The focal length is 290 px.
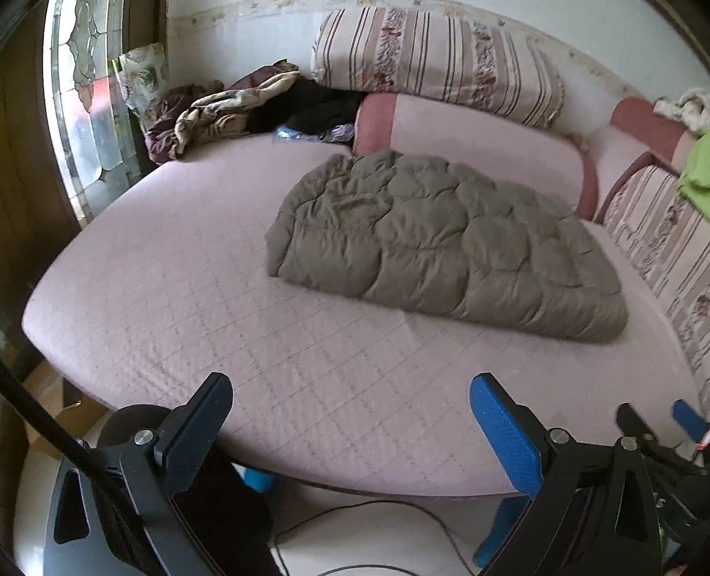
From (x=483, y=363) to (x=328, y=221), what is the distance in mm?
233

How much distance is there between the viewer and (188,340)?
26.7 cm

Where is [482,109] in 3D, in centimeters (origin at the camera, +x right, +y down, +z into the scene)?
(37.9, -53.0, 66.5)

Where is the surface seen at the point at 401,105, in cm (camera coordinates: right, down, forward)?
(13.0, -50.8, 67.2)

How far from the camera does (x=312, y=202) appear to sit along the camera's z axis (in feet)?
1.066

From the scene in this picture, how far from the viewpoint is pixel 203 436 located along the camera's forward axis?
77 mm

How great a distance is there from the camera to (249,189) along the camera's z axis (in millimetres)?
525

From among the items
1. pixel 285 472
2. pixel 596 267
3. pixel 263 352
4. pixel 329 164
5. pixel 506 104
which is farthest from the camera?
pixel 506 104

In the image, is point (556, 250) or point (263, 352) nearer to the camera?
point (263, 352)

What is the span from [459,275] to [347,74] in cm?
71.9

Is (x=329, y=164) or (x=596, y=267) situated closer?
(x=596, y=267)

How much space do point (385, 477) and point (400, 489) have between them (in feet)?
0.064

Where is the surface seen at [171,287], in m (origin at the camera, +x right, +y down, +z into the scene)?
(-0.237, -0.001, 0.315)

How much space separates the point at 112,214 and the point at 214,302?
434 millimetres

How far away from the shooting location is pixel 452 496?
206mm

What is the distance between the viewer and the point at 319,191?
0.356 metres

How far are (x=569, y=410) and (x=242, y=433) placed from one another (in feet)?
1.180

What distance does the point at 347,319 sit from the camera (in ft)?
1.042

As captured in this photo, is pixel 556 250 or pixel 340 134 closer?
pixel 556 250

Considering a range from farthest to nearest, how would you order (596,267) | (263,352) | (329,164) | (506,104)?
(506,104) → (329,164) → (596,267) → (263,352)

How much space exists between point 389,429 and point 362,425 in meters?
0.025

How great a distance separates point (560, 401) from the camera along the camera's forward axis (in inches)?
10.01

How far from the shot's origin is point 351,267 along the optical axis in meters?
0.291
